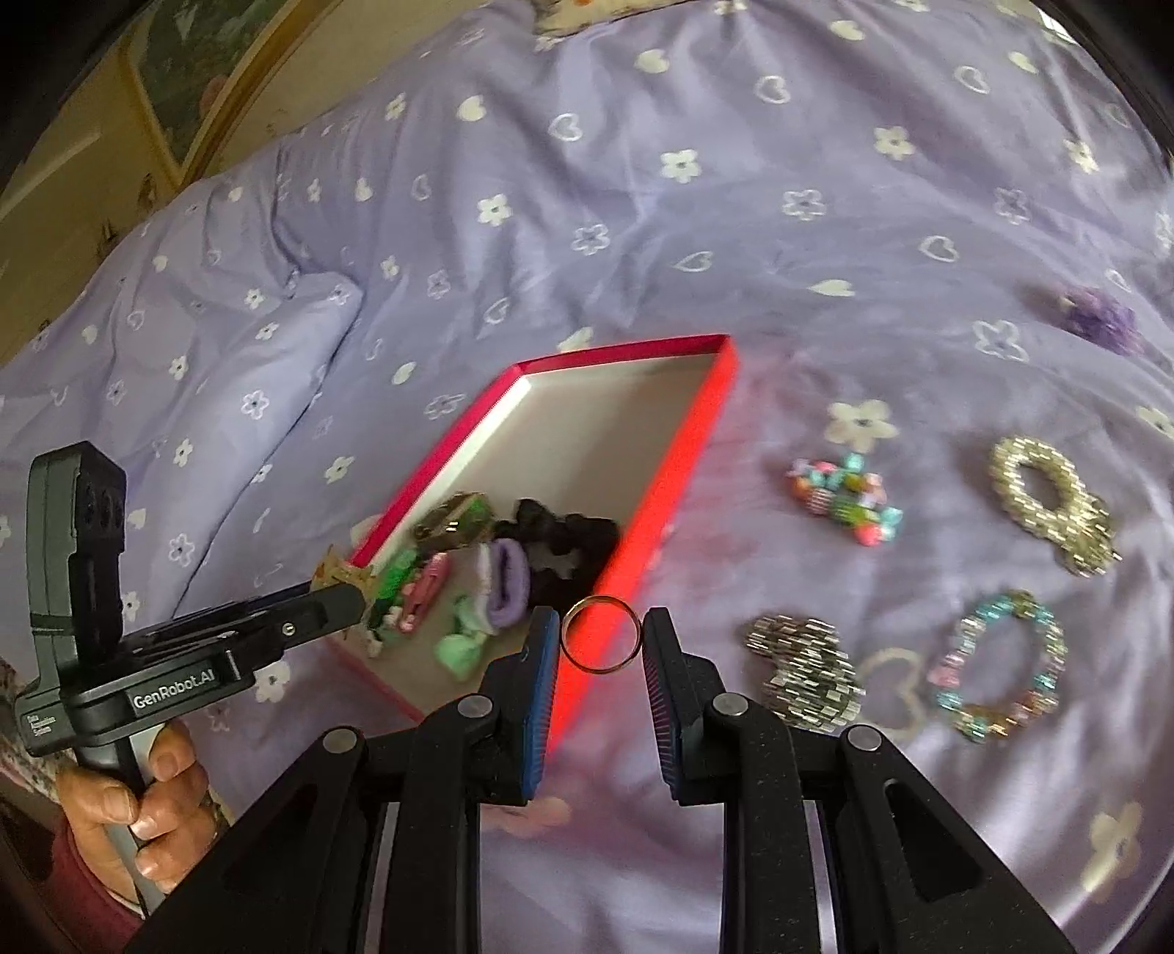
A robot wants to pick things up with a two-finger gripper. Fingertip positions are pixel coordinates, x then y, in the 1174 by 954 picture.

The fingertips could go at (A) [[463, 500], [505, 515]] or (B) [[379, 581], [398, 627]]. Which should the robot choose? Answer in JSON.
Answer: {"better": "A", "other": "slips"}

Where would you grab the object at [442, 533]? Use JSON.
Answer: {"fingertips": [[445, 592], [477, 487]]}

